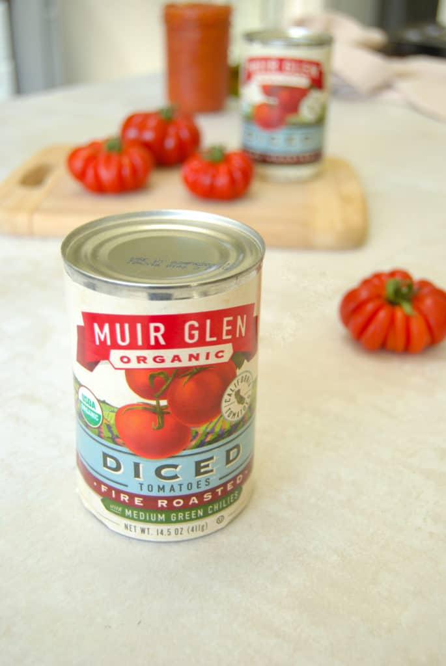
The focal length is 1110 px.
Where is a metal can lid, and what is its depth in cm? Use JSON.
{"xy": [161, 250], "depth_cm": 42.6}
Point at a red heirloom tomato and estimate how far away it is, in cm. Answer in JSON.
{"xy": [111, 165], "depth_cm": 77.8}
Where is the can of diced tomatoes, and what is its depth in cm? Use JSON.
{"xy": [163, 367], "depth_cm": 40.1}
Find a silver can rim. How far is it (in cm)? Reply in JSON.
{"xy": [168, 220], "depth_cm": 45.0}
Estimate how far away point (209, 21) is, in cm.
98.7
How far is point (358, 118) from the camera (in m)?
1.105
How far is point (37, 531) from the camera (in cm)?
44.8
